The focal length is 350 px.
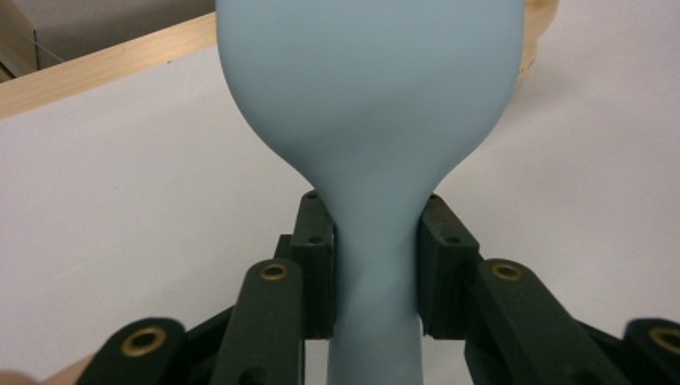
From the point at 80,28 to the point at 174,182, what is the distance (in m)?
1.866

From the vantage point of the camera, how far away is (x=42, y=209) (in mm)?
220

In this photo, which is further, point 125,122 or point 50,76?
point 50,76

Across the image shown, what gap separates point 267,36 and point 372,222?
43 millimetres

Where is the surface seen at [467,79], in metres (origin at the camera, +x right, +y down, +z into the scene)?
(0.025, -0.022, 0.068)

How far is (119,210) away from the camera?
21.7 centimetres

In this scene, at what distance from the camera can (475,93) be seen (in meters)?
0.070

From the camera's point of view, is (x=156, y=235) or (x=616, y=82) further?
(x=616, y=82)

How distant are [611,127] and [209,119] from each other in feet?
0.929

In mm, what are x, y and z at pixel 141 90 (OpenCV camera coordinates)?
(-161, -83, 280)

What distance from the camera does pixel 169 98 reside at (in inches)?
10.76

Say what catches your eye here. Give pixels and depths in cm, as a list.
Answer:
- pale-blue rice paddle (377, 121): 6.9 cm

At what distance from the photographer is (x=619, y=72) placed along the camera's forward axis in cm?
26.5

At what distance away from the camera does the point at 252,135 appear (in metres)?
0.247

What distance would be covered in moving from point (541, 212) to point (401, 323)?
0.527ft

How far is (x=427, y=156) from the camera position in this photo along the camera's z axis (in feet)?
0.243

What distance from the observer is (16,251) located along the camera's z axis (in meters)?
0.204

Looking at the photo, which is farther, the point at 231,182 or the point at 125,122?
the point at 125,122
